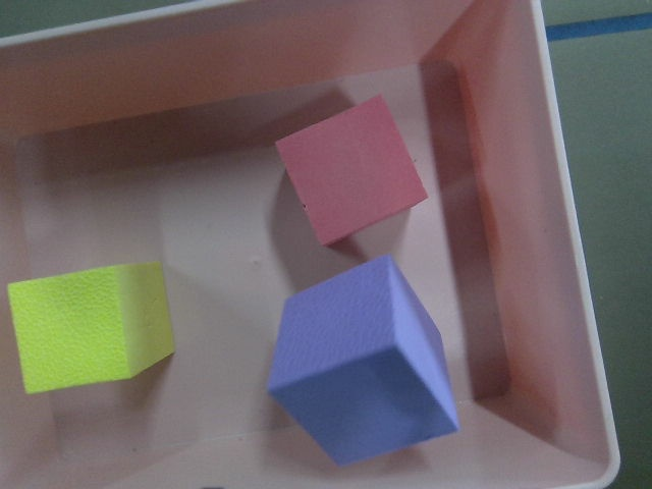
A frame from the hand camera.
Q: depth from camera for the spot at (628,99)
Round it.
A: I'd estimate 30 centimetres.
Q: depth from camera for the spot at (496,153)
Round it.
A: I'd estimate 27 centimetres.
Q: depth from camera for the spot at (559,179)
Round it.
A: I'd estimate 21 centimetres.
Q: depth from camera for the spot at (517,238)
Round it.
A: I'd estimate 26 centimetres.
